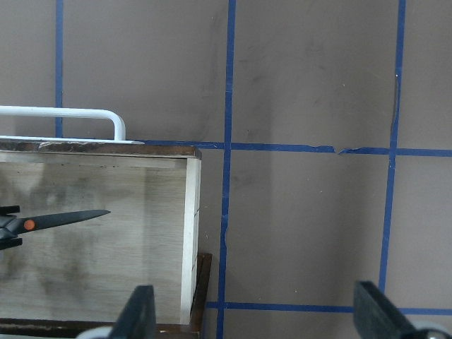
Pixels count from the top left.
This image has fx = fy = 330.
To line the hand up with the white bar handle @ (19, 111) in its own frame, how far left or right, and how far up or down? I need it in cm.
The alignment correction needed for the white bar handle @ (19, 111) in gripper coordinates is 21.3 cm to the left and 10.0 cm up.
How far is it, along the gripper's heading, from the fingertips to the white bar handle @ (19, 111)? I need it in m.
Counting only the direction the gripper points, the white bar handle @ (19, 111) is ahead of the jaw tips by 0.164 m.
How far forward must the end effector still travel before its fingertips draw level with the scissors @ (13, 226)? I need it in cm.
The fingertips would draw level with the scissors @ (13, 226) after a forward move of 16.4 cm.
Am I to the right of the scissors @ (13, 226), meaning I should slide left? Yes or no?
Yes.
